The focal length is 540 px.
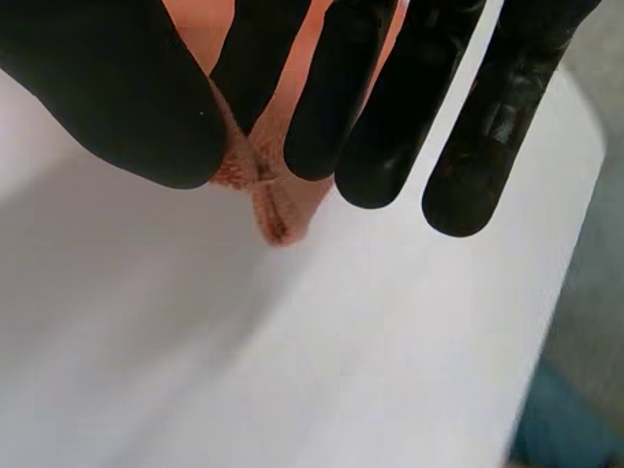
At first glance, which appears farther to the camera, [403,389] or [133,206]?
[403,389]

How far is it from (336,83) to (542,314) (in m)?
0.364

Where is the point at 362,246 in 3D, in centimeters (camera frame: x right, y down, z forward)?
(3.0, 0.7, 32.1)

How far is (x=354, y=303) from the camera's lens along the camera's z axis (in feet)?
0.998

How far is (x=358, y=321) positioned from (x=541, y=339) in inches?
8.00

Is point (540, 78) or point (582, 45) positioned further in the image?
point (582, 45)

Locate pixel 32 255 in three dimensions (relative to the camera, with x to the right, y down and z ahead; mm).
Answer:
(-109, 9, 204)

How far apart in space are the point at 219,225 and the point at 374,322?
0.112 metres

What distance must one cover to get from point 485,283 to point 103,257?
27.7 centimetres

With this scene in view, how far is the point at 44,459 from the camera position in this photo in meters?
0.195

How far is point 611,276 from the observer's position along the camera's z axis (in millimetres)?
792

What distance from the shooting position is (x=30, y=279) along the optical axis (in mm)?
202

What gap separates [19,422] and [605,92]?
0.697 meters

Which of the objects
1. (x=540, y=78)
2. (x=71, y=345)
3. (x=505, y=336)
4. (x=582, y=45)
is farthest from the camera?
(x=582, y=45)

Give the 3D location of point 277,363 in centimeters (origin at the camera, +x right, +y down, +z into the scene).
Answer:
(-1.7, 6.3, 26.2)

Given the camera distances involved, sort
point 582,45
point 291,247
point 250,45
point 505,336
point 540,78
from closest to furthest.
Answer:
1. point 540,78
2. point 250,45
3. point 291,247
4. point 505,336
5. point 582,45

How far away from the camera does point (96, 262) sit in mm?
218

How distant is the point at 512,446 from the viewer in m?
0.440

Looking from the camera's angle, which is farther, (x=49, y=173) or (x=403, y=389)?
(x=403, y=389)

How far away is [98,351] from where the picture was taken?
0.695ft

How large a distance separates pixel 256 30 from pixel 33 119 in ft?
0.419

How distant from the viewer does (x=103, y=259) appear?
0.220 meters

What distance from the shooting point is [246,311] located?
0.842ft
